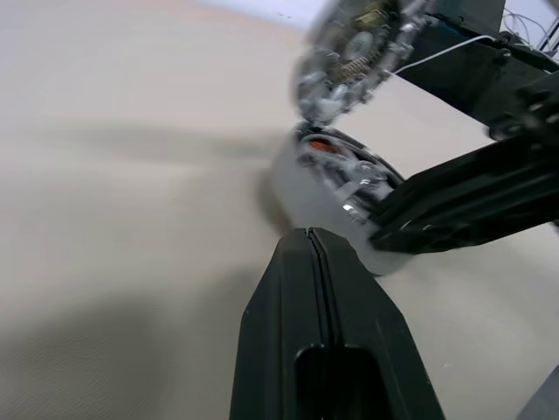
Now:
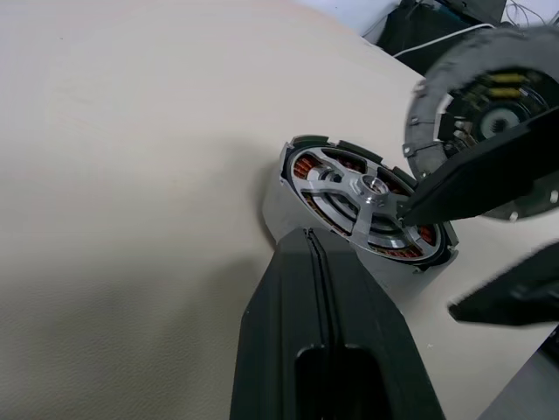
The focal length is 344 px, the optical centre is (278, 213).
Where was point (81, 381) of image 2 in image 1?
[56, 361]
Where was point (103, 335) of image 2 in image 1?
[81, 321]
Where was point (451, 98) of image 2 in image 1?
moved
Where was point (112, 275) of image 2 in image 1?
[94, 268]
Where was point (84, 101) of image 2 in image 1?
[81, 120]
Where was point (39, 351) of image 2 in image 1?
[19, 334]
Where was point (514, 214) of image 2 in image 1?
moved
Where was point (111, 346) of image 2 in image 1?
[87, 331]
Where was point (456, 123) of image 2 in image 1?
moved
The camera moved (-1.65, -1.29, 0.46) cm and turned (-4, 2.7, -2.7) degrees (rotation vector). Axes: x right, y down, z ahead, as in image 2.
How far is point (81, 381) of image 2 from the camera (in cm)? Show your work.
Same point in image 1: (56, 361)
Lens distortion: small
With the camera's turn undone = (56, 361) rotated by (4, -2.7, 2.7) degrees = (32, 327)
Shift in y = 327 - 381 = -54 px
Pixels from centre = 327 - 213 = 114 px
Depth = (focal length * move down - pixels from centre * move ahead) / shift = (344 * (-1.29) - 114 * 0.46) / (-54) = (-443.76 - 52.44) / (-54) = -496.2 / (-54) = 9.2 cm
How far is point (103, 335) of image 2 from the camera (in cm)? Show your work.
Same point in image 1: (81, 321)
Lens distortion: small
With the camera's turn undone = (81, 321) rotated by (4, -2.7, 2.7) degrees = (58, 288)
Shift in y = 288 - 335 = -47 px
Pixels from centre = 288 - 213 = 75 px
Depth = (focal length * move down - pixels from centre * move ahead) / shift = (344 * (-1.29) - 75 * 0.46) / (-47) = (-443.76 - 34.5) / (-47) = -478.26 / (-47) = 10.2 cm
